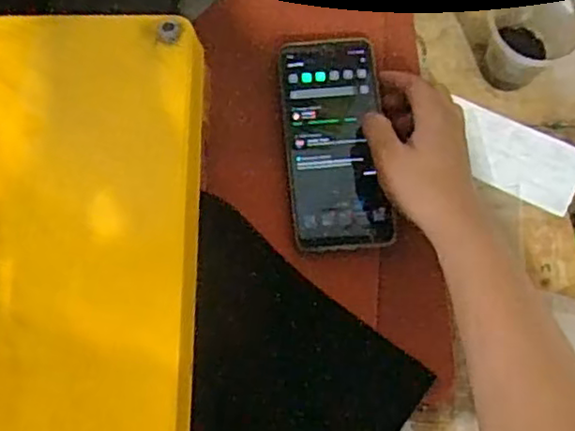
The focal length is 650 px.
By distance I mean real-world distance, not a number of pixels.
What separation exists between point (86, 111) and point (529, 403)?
0.945ft

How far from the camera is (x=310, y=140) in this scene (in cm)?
49.5

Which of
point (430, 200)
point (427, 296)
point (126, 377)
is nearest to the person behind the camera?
point (126, 377)

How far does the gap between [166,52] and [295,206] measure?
0.16 meters

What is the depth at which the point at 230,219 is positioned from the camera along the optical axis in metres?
0.47

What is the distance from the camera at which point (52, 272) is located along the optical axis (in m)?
0.36

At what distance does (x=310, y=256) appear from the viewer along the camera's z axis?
0.49 m

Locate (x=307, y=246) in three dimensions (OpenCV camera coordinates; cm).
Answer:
(1.5, 2.3, 48.5)

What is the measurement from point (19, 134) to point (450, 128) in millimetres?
277

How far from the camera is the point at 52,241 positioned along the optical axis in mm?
361

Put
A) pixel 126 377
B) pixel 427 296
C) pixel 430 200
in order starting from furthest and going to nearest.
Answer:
pixel 427 296, pixel 430 200, pixel 126 377

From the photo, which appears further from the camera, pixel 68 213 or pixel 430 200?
pixel 430 200

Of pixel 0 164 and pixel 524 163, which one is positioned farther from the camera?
pixel 524 163

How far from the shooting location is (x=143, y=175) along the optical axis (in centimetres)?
36.2

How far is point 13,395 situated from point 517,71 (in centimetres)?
39.7

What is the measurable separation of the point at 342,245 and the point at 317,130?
8.9cm

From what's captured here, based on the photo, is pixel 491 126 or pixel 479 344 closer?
pixel 479 344

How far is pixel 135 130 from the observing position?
0.37 meters

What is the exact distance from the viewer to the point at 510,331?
1.190 ft

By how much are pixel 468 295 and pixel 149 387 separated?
0.19 meters

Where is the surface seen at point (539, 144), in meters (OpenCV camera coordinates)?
(0.200, -0.056, 0.515)

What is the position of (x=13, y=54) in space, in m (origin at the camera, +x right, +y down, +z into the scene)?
(-0.157, -0.092, 0.380)

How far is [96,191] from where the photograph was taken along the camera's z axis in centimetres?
36.4
